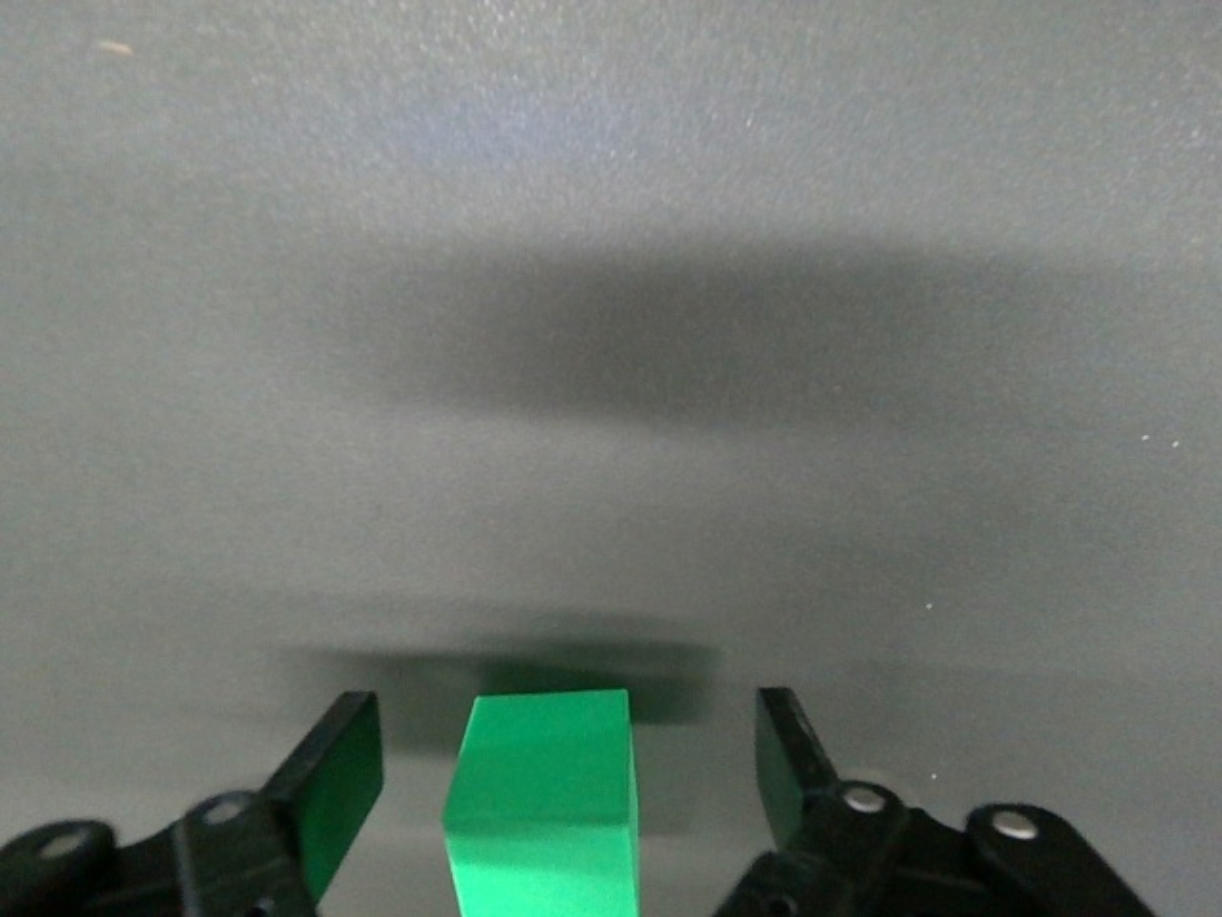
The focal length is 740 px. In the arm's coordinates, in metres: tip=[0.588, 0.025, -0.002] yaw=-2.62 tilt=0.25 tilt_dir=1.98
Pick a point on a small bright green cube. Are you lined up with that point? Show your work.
Small bright green cube: pixel (541, 805)
Where the gripper would land: (570, 746)
Gap right in the picture: about -0.002 m
Gap up in the picture: about 0.012 m, after correcting for the viewing angle (in raw pixels, the point is below the landing spot)
Picture right, in the arm's axes = (cos(yaw), sin(yaw)) = (cos(-2.62), sin(-2.62)) = (-0.867, -0.498)
Picture up, in the arm's axes = (-sin(yaw), cos(yaw)) = (0.498, -0.867)
Move = gap right * picture right + gap up * picture up = -0.002 * (-0.867, -0.498) + 0.012 * (0.498, -0.867) = (0.008, -0.009) m
Target = tip + move = (0.588, 0.025) + (0.008, -0.009) = (0.596, 0.016) m
Length of the move = sqrt(0.008^2 + (-0.009)^2) = 0.012 m
Lined up (within 0.02 m)? 0.012 < 0.02, so yes
